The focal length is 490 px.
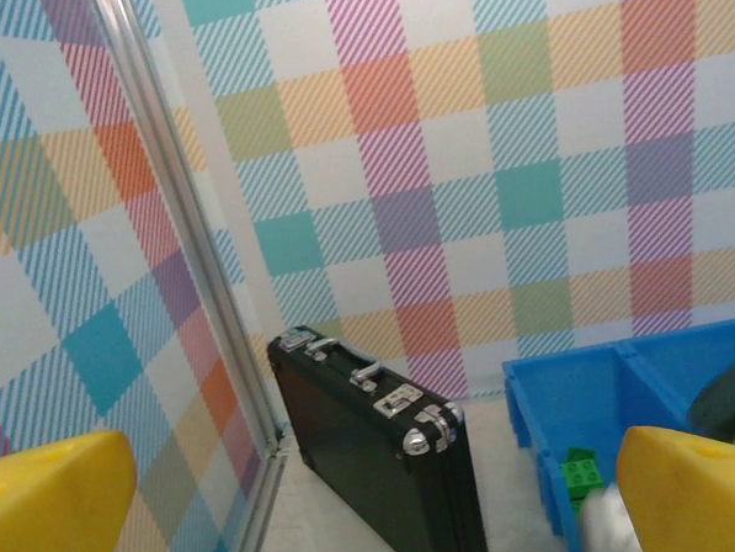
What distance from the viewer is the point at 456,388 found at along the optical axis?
0.79 meters

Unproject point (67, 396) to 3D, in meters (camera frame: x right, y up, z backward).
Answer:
(-0.261, -0.104, -0.419)

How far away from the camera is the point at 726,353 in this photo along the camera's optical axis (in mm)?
605

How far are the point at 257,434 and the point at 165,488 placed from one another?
27.1 centimetres

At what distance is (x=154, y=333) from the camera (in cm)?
57.2

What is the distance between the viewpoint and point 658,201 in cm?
66.4

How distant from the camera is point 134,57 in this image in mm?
596

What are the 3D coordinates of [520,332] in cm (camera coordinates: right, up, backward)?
(23.6, -8.7, -74.6)

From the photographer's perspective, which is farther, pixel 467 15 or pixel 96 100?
pixel 467 15

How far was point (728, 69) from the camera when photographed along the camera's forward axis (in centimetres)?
59.9

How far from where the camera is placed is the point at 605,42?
0.59 metres

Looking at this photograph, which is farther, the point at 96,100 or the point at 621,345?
the point at 621,345

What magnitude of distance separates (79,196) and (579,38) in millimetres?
604

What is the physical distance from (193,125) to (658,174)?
0.64 meters

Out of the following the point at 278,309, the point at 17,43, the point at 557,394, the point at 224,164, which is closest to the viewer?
the point at 17,43

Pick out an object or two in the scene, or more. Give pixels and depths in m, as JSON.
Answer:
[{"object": "black case", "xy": [378, 457], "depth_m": 0.451}, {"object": "tray", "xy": [576, 396], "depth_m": 0.633}, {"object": "green lego", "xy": [585, 472], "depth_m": 0.525}]

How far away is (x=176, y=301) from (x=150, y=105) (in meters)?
0.25

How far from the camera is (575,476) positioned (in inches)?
20.65
